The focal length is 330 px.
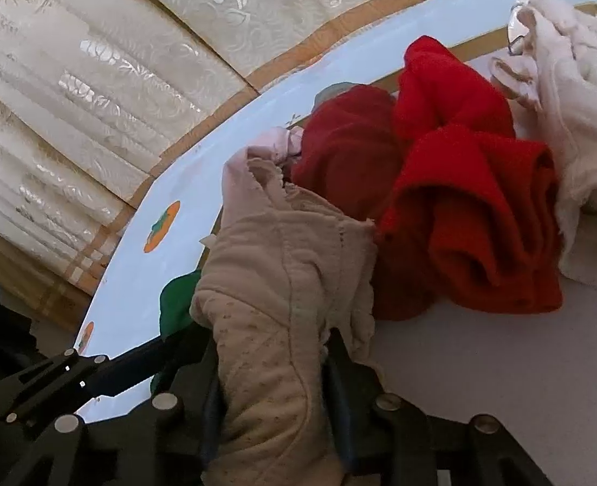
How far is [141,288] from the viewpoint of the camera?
36.4cm

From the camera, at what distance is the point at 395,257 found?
0.102 meters

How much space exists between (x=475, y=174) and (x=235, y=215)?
0.078 metres

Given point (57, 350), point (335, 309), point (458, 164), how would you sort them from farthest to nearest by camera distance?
1. point (57, 350)
2. point (335, 309)
3. point (458, 164)

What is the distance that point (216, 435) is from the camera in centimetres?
7.8

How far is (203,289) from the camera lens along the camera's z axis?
104 millimetres

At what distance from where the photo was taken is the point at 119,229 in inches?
29.91

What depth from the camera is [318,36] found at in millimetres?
391

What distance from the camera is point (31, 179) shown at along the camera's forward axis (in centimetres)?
63.6

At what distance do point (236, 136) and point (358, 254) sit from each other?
380mm

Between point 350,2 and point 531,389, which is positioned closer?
point 531,389

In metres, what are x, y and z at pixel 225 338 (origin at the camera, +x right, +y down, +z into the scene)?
(-0.021, 0.028, 0.093)

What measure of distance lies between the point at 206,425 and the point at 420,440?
51 millimetres

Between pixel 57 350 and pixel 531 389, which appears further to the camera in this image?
pixel 57 350

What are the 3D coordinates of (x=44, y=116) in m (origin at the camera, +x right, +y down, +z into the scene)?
(-0.522, -0.271, 0.506)

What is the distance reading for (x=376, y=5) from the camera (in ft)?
1.107

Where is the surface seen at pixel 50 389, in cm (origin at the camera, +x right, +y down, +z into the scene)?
(-12.6, 7.5, 12.4)

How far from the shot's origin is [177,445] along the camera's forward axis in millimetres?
63

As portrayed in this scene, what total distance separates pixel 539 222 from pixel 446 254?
0.030 m

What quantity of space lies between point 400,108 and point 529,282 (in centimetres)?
8.6

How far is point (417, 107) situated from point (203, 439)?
0.426ft

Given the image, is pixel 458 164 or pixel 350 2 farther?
pixel 350 2

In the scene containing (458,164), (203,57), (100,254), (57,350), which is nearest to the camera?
(458,164)
